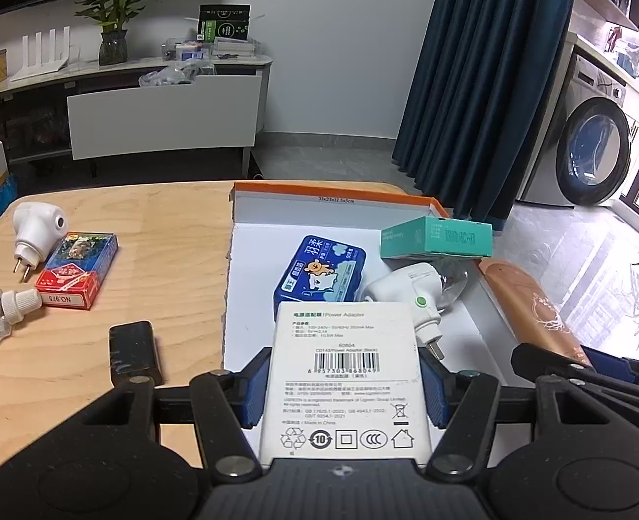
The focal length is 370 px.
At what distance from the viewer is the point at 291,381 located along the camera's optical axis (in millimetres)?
127

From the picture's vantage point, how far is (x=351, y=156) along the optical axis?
5.584 ft

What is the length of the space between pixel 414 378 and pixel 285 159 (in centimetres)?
151.7

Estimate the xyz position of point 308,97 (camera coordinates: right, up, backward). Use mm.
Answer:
(-60, 735, -1556)

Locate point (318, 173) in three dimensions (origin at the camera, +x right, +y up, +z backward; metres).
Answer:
(-0.007, 0.359, -1.502)

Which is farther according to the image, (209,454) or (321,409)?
(321,409)

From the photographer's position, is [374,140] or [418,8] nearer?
[418,8]

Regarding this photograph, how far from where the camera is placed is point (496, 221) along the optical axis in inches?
49.22

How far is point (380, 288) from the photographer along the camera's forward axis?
273mm

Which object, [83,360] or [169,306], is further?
[169,306]

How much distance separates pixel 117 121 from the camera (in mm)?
929

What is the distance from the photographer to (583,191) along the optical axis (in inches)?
48.55

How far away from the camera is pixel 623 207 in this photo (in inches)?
75.90

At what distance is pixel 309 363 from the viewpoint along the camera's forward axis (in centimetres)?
13.4

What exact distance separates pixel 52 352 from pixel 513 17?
1398 millimetres

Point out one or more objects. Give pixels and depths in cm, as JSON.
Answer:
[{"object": "white plug", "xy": [34, 230], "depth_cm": 27.8}, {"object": "teal carton", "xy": [436, 238], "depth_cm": 28.8}, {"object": "blue tin", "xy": [319, 274], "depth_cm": 29.4}, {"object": "black block", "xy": [134, 352], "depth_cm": 22.2}, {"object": "white power adapter box", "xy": [347, 373], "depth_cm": 12.9}, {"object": "wooden table", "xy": [59, 379], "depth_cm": 21.2}]

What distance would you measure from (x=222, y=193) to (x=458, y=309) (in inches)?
12.29

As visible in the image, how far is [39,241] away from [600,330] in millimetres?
1442
